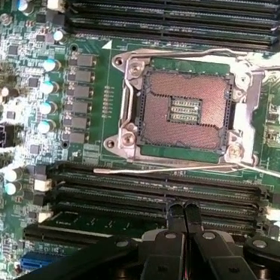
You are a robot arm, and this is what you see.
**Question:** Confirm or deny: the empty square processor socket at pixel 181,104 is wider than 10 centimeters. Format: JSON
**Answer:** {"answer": false}

